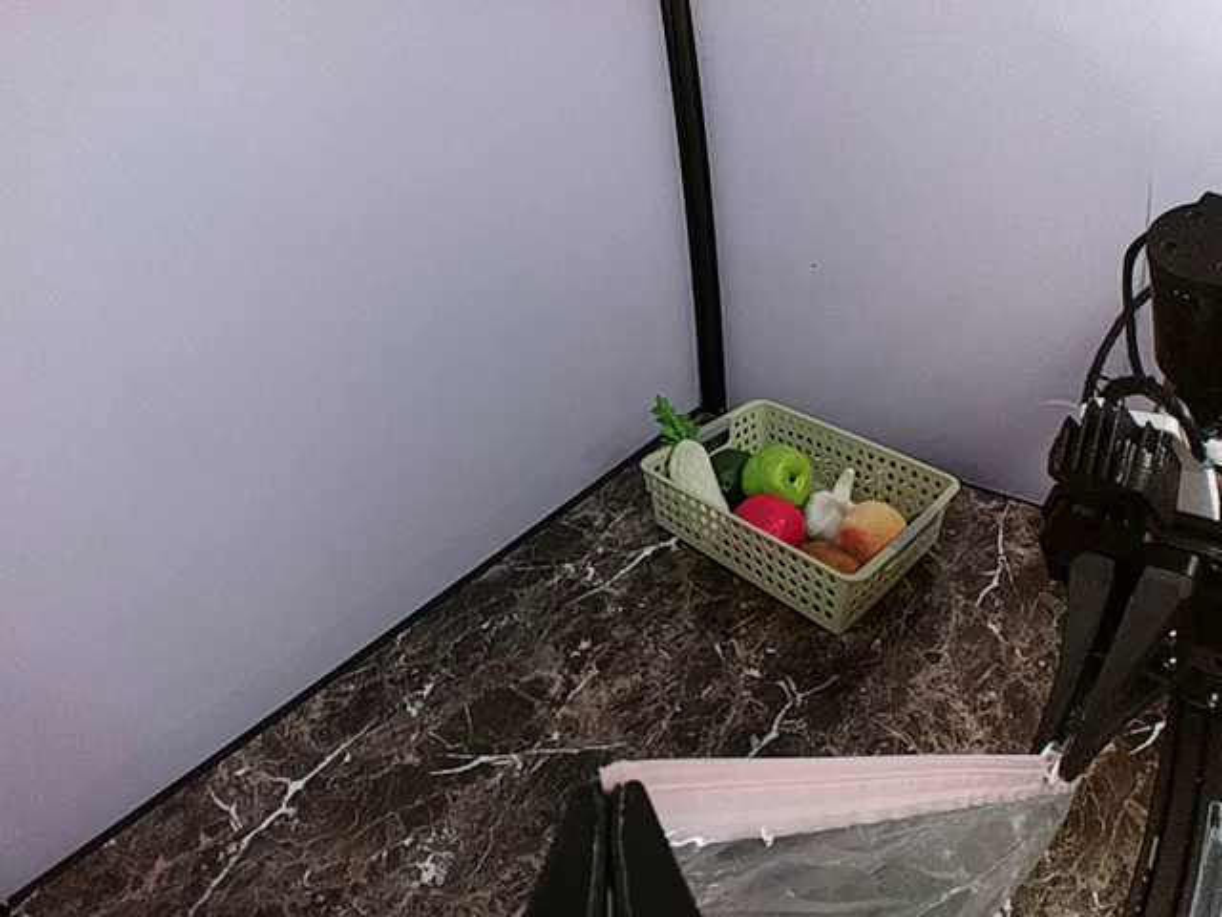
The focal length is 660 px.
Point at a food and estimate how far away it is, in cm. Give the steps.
Position in the image: (778, 469)
Endpoints: (746, 466), (811, 480)
Size in pixels = sqrt((811 - 746)**2 + (480 - 466)**2) = 66 px
Real size ~ 7.4 cm
Depth = focal length * real size / size in pixels = 660 * 7.4 / 66 = 74.0 cm
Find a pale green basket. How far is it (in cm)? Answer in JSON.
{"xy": [829, 597], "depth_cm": 55.4}
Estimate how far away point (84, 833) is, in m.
0.441
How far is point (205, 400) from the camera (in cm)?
48.7
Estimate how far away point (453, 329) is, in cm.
66.1
